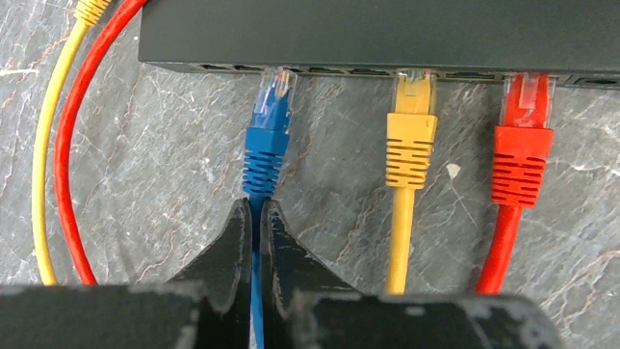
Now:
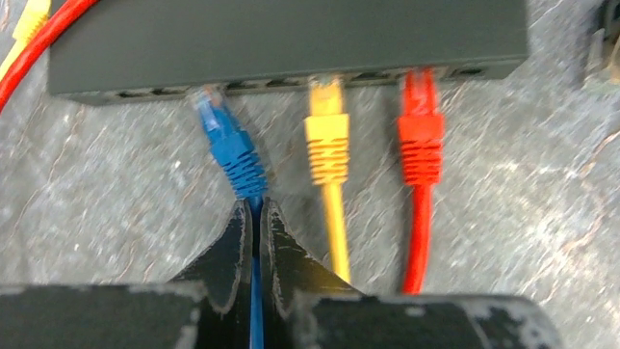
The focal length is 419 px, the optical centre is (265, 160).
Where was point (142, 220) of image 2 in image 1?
[179, 212]
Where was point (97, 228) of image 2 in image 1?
[143, 217]
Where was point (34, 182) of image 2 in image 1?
[94, 176]
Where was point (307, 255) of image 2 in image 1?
on the gripper
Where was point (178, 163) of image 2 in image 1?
[207, 159]
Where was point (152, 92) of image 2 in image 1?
moved
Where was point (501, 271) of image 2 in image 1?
[525, 277]
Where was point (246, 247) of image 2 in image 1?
on the gripper
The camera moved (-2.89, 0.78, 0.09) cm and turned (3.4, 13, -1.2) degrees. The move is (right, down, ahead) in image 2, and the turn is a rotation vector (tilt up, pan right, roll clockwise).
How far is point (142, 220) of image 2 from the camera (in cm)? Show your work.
In image 1: (179, 212)
Lens distortion: small
With the camera's turn undone = (179, 212) rotated by (-3.4, -13, 1.2) degrees = (70, 240)
Disparity in x = 70 - 142 = -72 px
Pixels from centre = 70 - 265 = -195 px
Depth = (focal length * move right - pixels from centre * move ahead) / disparity = (419 * (-2.89) - (-195) * 0.09) / (-72) = (-1210.91 - (-17.55)) / (-72) = -1193.36 / (-72) = 16.6 cm
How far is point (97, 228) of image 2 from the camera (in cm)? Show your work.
In image 1: (143, 217)
Lens distortion: small
With the camera's turn undone = (143, 217) rotated by (-3.4, -13, 1.2) degrees = (27, 246)
Disparity in x = 27 - 97 = -70 px
Pixels from centre = 27 - 265 = -238 px
Depth = (focal length * move right - pixels from centre * move ahead) / disparity = (419 * (-2.89) - (-238) * 0.09) / (-70) = (-1210.91 - (-21.42)) / (-70) = -1189.49 / (-70) = 17.0 cm
